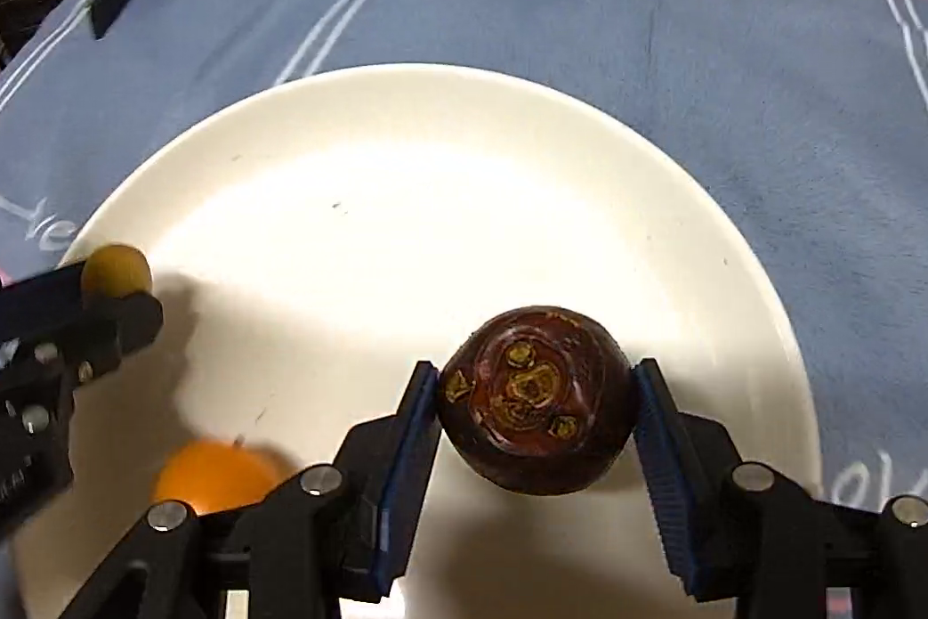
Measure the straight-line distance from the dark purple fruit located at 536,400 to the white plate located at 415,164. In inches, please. 4.2 inches
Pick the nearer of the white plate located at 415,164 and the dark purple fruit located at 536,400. the dark purple fruit
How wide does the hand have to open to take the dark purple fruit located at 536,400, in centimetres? 4.0 centimetres
